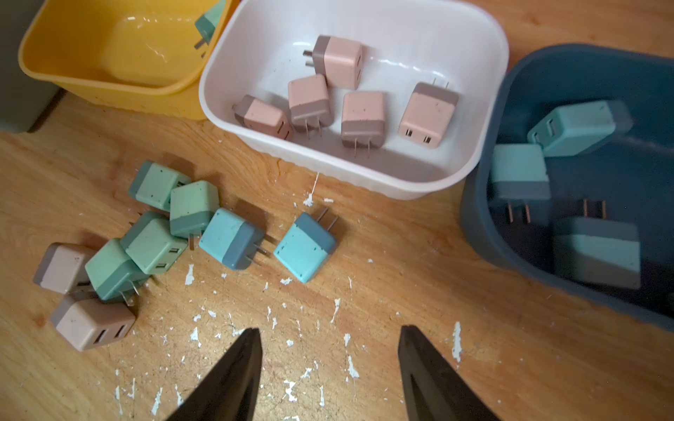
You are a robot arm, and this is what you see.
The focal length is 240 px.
(1) Turn the photo upside down with a half-turn. Is the light blue plug @ (x=579, y=126) then to the left or right of the dusty pink plug @ (x=429, y=111)?
Solution: left
(2) In a horizontally flipped copy of this photo, which side of the dusty pink plug @ (x=429, y=111) would the light blue plug @ (x=579, y=126) be on: left or right?
Solution: left
(3) Imagine arms parked at each side of the frame. Which arm, left or right, would need to stretch more to reach the white bin @ (x=441, y=41)?
Solution: left
(4) With x growing to the right, is centre_x minus the white bin @ (x=441, y=41)'s x less than zero?
Solution: yes
